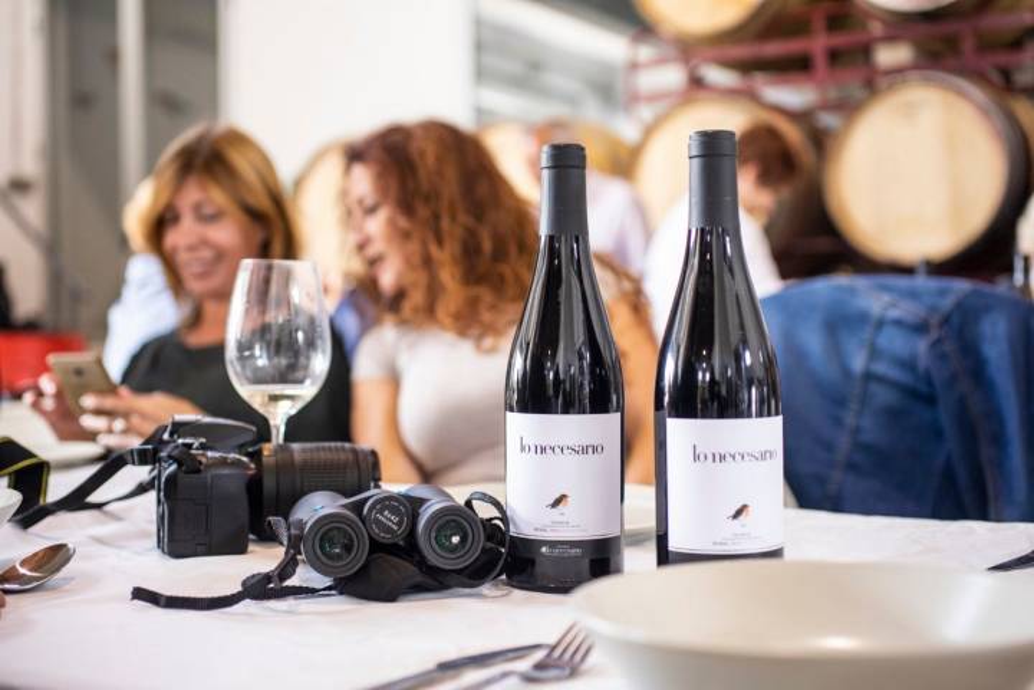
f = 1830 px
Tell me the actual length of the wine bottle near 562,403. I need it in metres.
0.30m.

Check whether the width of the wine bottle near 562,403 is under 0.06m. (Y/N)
N.

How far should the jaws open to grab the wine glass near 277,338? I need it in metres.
0.09m.

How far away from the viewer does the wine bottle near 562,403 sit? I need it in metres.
1.25m.

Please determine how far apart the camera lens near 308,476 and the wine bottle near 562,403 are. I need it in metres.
0.25m.

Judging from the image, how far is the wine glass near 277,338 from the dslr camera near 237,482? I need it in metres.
0.19m.

